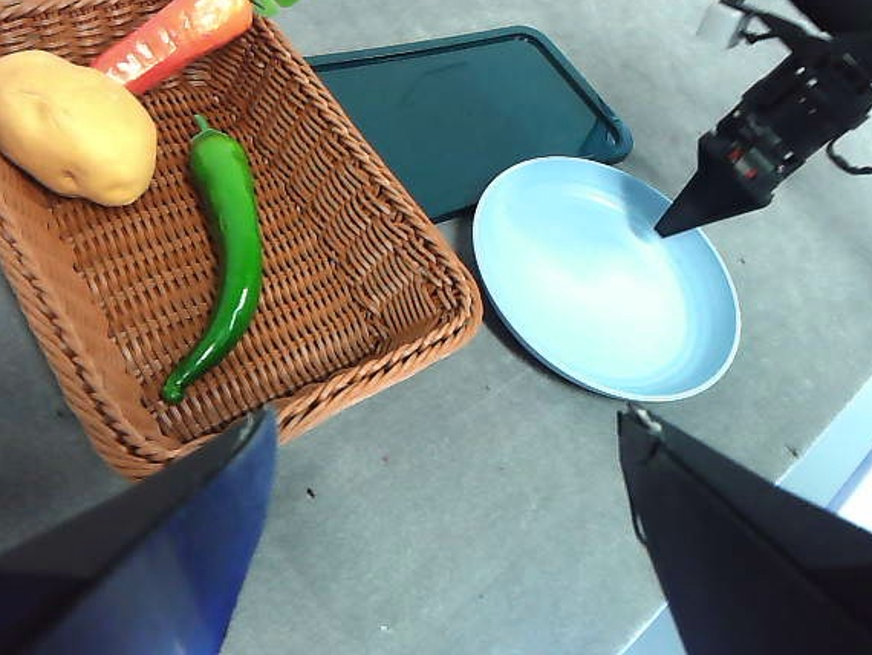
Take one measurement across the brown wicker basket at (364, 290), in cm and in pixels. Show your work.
True span ≈ 20.1 cm
Edges: (7, 280), (343, 113)
Span in pixels = sqrt((343 - 7)^2 + (280 - 113)^2) = 375 px
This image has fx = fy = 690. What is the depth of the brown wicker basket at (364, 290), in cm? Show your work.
Distance from the camera = focal length * true span / span in pixels = 690 * 20.1 / 375 = 37.0 cm
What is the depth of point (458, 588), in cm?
34.8
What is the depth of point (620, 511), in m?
0.399
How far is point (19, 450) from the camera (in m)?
0.319
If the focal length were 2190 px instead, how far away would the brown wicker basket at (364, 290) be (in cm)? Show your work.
Distance from the camera = focal length * true span / span in pixels = 2190 * 20.1 / 375 = 117.4 cm
